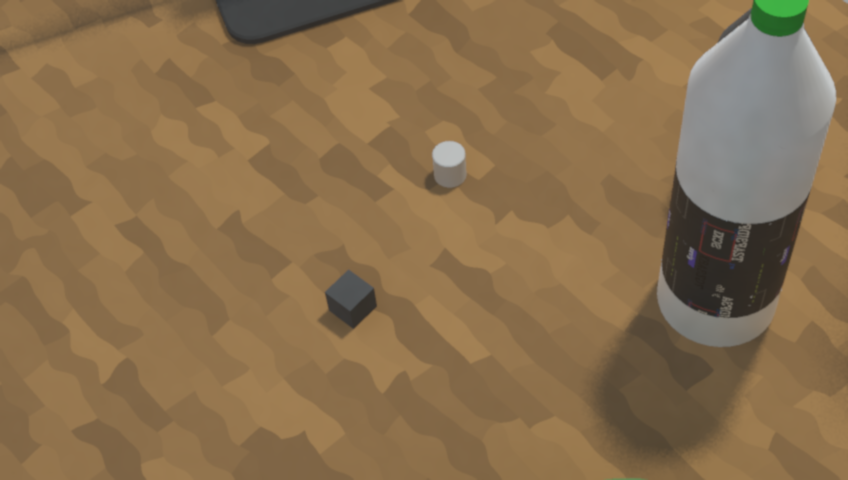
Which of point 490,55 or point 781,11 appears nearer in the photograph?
point 781,11

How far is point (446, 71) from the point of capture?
1148 mm

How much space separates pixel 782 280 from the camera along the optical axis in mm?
939

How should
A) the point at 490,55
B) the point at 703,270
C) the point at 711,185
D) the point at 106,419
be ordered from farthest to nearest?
1. the point at 490,55
2. the point at 106,419
3. the point at 703,270
4. the point at 711,185

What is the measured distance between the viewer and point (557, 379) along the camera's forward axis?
97.1cm

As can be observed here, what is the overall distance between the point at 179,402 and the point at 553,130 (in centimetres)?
37.5

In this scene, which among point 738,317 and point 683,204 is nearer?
point 683,204

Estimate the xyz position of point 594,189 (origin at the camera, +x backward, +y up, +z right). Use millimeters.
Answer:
(-1067, 40, 136)

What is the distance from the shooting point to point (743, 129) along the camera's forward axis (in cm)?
78.7

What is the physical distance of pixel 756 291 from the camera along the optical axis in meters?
0.921

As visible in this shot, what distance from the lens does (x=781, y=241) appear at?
87.9 centimetres

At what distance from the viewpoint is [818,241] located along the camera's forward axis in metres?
1.026

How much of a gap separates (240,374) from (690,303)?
1.087ft

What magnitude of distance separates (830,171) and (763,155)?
11.58 inches

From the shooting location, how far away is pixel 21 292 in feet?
3.427

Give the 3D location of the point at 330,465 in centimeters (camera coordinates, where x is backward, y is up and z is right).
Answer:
(-94.4, -15.9, -6.6)

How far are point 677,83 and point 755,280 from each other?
0.882 ft
